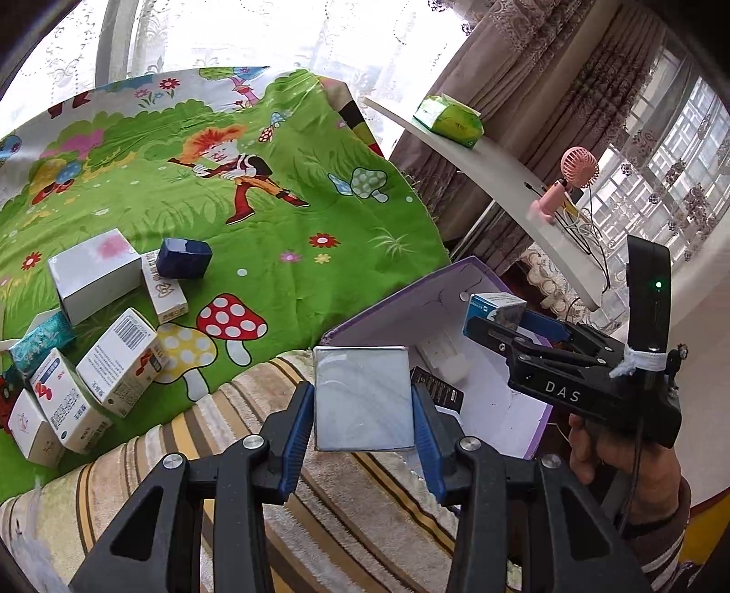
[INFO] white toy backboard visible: false
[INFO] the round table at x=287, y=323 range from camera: not in this picture
[INFO] depth of the dark blue box: 21 centimetres
[INFO] the pale grey-white box at x=364, y=398 camera depth: 11 centimetres
[INFO] green cartoon cloth position in the image: x=297, y=219
